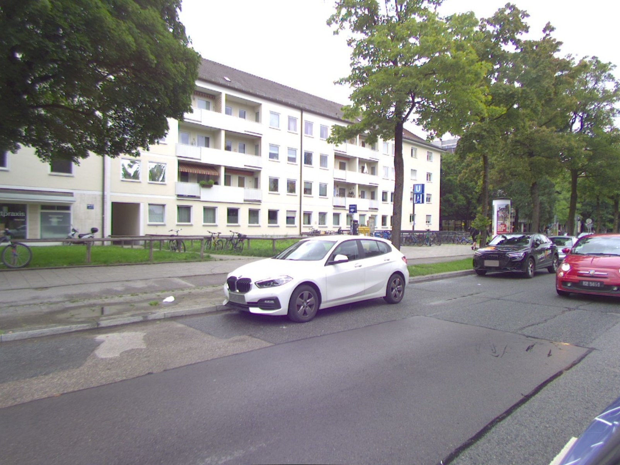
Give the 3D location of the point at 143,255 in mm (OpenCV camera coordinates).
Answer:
(-6283, 816, 14302)

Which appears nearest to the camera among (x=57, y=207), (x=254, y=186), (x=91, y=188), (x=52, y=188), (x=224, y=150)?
(x=52, y=188)

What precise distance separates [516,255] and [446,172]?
50657 mm

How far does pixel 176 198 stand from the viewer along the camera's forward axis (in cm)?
2899

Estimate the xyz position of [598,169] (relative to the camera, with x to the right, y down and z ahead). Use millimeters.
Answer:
(20264, -4236, 27684)

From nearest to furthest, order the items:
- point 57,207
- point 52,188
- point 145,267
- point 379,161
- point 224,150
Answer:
point 145,267 → point 52,188 → point 57,207 → point 224,150 → point 379,161

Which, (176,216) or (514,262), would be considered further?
(176,216)

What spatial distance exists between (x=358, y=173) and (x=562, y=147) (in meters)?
23.3

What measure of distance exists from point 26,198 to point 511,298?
24944 millimetres

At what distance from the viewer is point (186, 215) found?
30.0 m

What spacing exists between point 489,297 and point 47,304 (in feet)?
30.2

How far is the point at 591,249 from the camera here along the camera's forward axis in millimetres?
10627

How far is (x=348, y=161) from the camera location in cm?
4463

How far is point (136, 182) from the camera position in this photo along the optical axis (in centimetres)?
2695

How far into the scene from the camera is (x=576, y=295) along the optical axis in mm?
9273

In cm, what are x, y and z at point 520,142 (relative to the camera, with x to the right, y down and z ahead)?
(1160, -480, 2159)

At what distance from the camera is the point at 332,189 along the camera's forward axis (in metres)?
41.0

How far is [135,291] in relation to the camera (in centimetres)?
841

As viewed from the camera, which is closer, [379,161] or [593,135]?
[593,135]

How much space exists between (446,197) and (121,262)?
181 feet

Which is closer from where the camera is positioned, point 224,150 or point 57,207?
point 57,207

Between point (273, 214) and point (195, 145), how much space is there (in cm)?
1285

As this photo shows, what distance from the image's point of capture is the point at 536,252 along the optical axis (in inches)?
535
